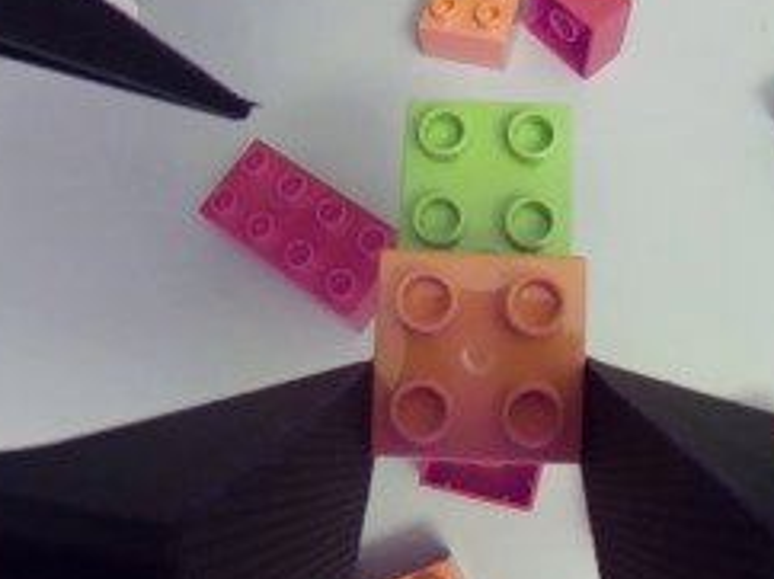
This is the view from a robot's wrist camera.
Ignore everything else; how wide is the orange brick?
Somewhere near 3.2 cm.
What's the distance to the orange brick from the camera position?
10.7 cm or so.
